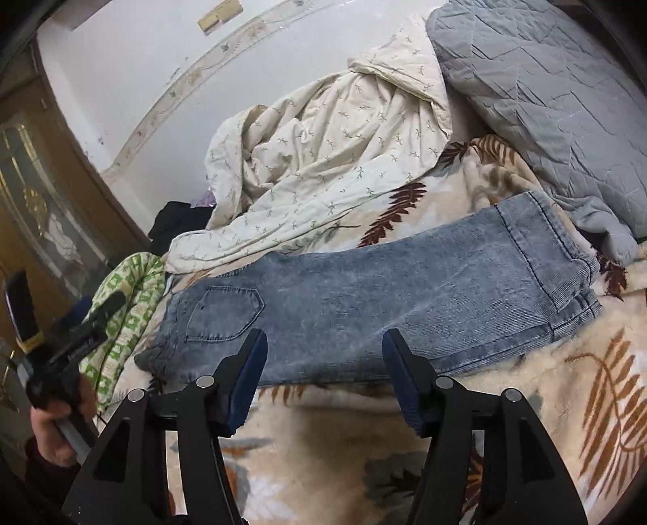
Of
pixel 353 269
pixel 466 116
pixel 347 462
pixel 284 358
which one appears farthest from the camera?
pixel 466 116

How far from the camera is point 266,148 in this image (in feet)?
1.72

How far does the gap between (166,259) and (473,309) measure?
29.50 inches

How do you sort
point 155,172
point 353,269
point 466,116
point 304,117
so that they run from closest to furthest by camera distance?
point 353,269, point 466,116, point 304,117, point 155,172

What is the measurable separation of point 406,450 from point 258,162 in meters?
0.60

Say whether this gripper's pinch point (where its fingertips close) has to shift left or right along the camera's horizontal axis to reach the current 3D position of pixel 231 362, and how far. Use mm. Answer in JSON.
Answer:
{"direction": "left", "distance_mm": 36}

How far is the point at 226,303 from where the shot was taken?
1.231 feet

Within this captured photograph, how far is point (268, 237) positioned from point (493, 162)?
0.45 m

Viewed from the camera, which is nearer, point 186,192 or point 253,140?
point 253,140

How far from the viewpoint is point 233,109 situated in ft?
2.38

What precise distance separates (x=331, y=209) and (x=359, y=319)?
0.807 ft

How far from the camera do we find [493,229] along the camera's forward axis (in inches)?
9.37

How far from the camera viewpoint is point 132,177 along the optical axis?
39.03 inches

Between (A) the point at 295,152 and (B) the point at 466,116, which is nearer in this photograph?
(B) the point at 466,116

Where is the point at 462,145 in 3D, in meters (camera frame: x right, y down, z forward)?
(0.274, -0.241, 0.383)

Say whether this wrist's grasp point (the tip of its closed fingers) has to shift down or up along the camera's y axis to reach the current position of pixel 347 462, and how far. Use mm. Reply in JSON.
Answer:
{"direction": "down", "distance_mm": 123}

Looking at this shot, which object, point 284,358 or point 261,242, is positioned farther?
point 261,242

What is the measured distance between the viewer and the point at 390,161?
43.7 cm

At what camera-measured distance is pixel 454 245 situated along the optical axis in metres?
0.25

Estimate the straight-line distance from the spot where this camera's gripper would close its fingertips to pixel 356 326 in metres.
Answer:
0.14

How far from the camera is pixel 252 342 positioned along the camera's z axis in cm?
10.2

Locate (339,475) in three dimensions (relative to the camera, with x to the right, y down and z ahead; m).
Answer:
(0.015, 0.170, 0.152)

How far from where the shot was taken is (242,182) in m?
0.55

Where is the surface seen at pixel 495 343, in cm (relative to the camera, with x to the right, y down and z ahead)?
(13.9, 5.9, 15.6)

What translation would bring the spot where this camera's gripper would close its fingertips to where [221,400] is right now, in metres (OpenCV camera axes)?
(-0.034, 0.006, -0.061)

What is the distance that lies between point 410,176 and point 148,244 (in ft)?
4.58

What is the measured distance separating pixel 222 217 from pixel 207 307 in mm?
297
